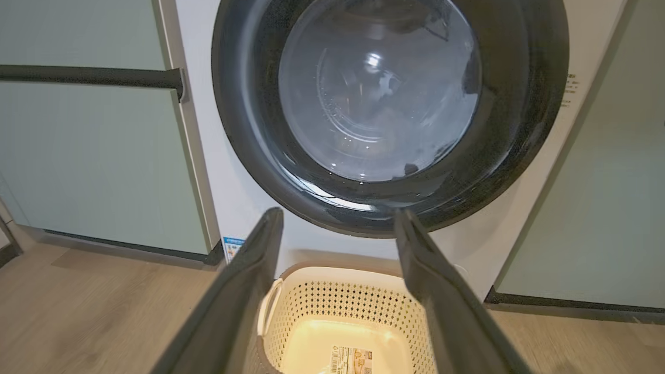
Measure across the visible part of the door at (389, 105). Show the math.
Physical span ≈ 47.7 cm
Edge pixels: (217, 105), (559, 105)
Span in pixels = 559 - 217 = 342 px
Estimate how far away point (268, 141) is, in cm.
48.1
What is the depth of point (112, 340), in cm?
58.4
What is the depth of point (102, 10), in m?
0.41
